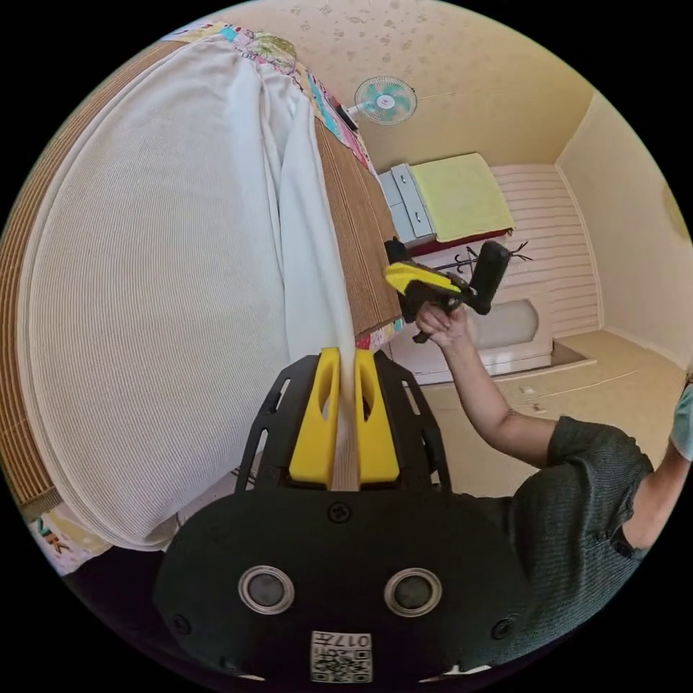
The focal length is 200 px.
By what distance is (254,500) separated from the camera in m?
0.046

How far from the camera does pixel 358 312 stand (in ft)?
2.232

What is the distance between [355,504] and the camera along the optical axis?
0.153 ft

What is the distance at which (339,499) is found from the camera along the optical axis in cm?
4.8

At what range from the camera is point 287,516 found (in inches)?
1.69

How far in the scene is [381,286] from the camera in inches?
36.79

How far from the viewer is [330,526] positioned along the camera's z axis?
4.1 cm
